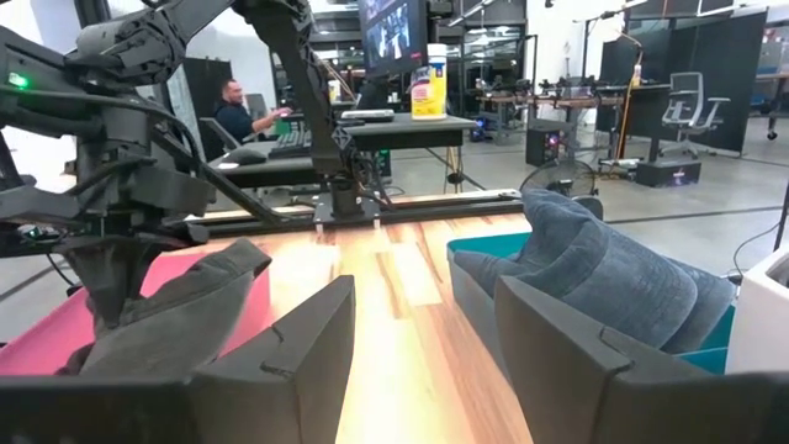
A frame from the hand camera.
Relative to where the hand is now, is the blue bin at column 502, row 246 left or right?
right

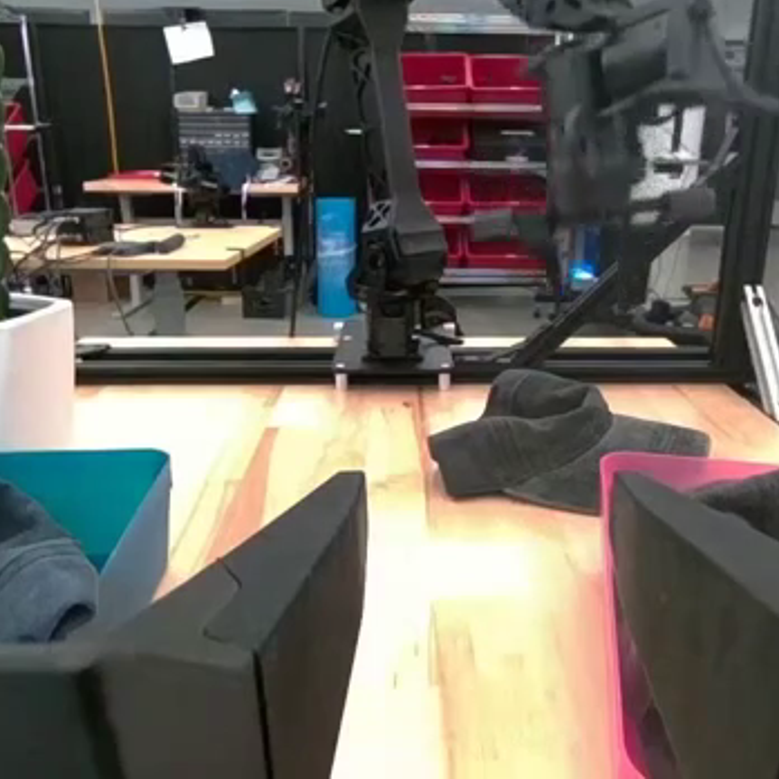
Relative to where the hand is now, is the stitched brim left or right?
right

